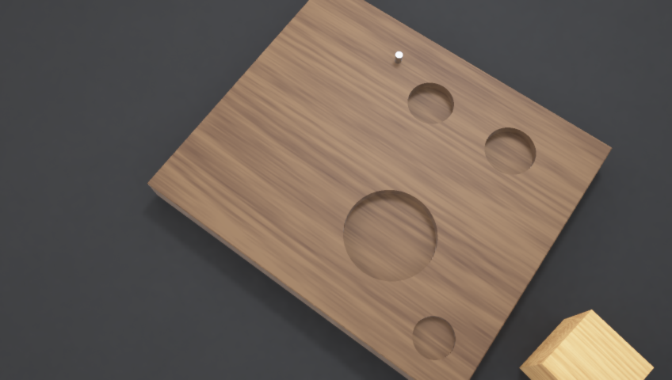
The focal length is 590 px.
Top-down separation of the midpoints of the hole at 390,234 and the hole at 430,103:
3.1 inches
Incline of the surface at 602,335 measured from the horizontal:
0 degrees
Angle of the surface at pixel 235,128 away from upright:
90 degrees
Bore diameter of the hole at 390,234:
1.9 inches
